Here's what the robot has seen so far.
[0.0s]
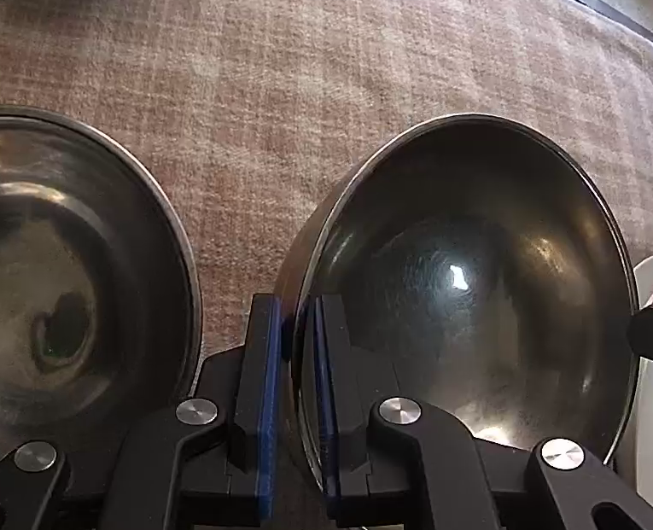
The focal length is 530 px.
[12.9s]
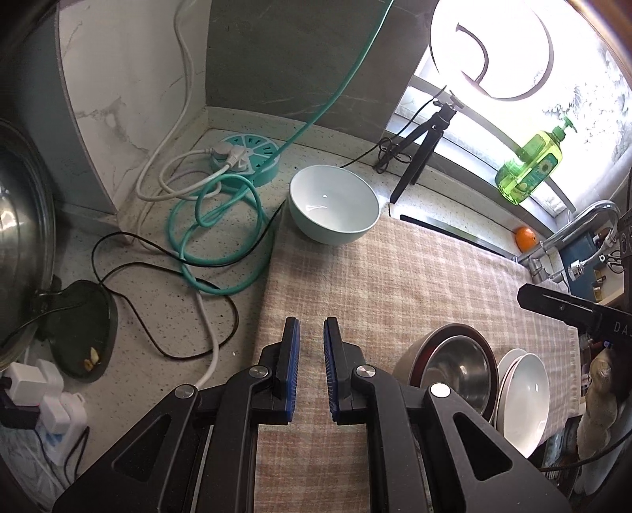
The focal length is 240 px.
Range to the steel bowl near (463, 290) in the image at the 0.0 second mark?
It's roughly 0.177 m from the lens.
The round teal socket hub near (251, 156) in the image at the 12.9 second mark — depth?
It's roughly 0.356 m from the lens.
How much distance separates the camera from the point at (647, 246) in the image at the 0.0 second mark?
Somewhere near 0.312 m.
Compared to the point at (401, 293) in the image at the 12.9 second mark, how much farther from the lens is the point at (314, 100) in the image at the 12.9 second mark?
Roughly 0.070 m.
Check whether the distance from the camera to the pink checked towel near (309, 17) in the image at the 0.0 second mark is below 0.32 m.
Yes
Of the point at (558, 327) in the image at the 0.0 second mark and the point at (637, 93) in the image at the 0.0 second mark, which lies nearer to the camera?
The point at (558, 327) in the image at the 0.0 second mark is the nearer one.
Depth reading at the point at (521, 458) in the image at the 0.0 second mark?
The camera is 0.077 m from the point at (521, 458) in the image at the 0.0 second mark.
